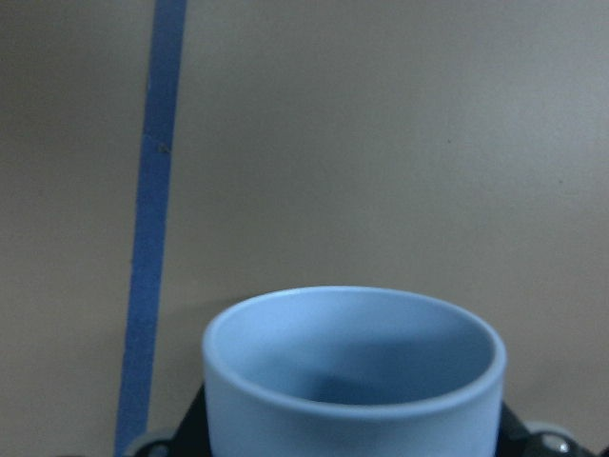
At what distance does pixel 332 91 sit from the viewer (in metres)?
0.160

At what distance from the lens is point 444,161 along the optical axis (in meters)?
0.172

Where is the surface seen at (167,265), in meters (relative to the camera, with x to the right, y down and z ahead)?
(-0.047, 0.012, 0.151)

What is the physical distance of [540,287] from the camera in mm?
184

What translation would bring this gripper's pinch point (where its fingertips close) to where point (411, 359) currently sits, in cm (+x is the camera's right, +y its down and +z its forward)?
(2.6, -1.1, 0.1)

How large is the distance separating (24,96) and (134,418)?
4.39 inches

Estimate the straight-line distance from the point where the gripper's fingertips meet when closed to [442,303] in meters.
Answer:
0.051

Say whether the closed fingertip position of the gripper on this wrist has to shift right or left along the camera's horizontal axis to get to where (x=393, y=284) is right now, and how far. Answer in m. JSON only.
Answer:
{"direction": "right", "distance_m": 0.022}

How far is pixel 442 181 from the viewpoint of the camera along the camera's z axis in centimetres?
17.2

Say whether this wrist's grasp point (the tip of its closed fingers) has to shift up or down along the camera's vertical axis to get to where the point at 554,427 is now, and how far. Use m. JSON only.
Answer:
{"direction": "down", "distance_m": 0.027}

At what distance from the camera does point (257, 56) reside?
0.504 feet

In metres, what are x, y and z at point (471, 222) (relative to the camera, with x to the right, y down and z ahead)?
(0.066, -0.003, 0.176)

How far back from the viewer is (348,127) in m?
0.162

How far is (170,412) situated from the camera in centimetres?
15.4

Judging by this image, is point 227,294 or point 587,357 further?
point 587,357

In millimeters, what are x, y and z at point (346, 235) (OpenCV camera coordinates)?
(15, 2, 165)

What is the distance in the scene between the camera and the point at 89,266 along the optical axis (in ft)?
0.477

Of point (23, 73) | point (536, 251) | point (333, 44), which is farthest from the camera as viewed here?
point (536, 251)

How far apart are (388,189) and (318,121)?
0.121 ft

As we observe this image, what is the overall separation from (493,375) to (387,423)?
0.051m

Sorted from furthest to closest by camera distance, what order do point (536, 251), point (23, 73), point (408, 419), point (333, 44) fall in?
point (536, 251), point (333, 44), point (23, 73), point (408, 419)

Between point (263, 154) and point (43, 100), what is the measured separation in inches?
2.82

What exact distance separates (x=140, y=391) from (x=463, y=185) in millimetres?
141

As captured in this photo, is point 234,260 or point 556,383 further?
point 556,383

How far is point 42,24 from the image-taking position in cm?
13.8

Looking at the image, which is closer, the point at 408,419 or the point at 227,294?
the point at 408,419
